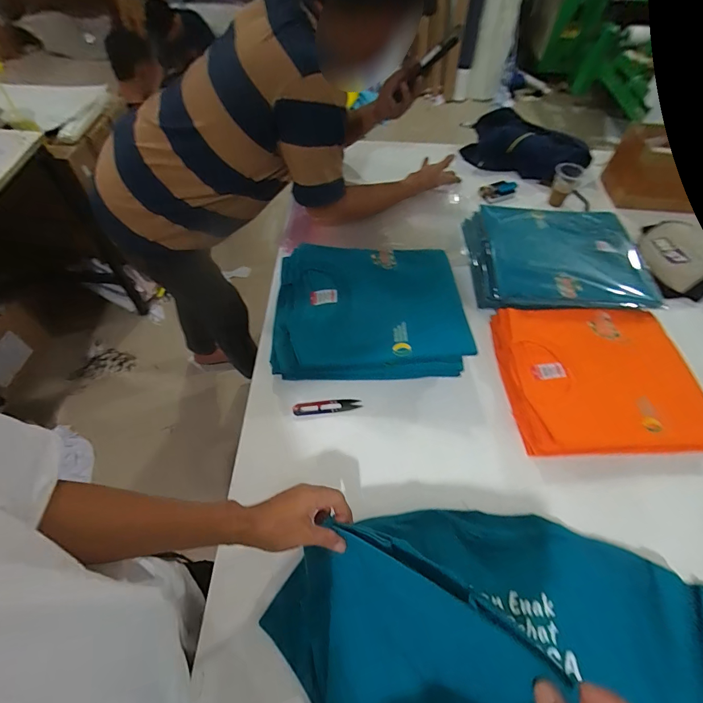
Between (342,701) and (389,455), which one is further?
(389,455)

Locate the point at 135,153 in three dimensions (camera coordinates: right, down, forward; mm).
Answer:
(-469, -429, 824)

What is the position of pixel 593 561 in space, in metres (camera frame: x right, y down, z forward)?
(0.343, 0.298, 0.537)

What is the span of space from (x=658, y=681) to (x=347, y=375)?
1.906 feet

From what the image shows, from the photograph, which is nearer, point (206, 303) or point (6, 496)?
point (6, 496)

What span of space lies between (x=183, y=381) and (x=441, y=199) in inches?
49.93

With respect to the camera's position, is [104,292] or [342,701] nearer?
[342,701]

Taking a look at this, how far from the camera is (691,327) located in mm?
791

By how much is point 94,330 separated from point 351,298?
1.573 m

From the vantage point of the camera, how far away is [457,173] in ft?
3.461

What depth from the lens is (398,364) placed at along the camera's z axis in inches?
25.81

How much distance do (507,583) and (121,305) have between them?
6.443 feet

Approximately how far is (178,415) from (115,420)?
10.87 inches

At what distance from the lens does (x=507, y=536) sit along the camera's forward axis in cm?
55.4

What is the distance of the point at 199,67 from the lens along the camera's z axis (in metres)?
0.799

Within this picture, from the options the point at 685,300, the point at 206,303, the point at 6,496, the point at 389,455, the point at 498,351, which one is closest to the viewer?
the point at 6,496

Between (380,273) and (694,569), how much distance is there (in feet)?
2.227

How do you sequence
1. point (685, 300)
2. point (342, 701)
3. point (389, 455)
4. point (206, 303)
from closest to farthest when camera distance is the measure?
point (342, 701), point (389, 455), point (685, 300), point (206, 303)

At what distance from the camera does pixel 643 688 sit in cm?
47.8

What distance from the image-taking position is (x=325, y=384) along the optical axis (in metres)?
0.689

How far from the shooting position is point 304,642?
485mm

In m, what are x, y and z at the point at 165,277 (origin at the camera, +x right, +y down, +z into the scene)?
(-0.608, -0.243, 1.242)

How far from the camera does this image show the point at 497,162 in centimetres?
107.3
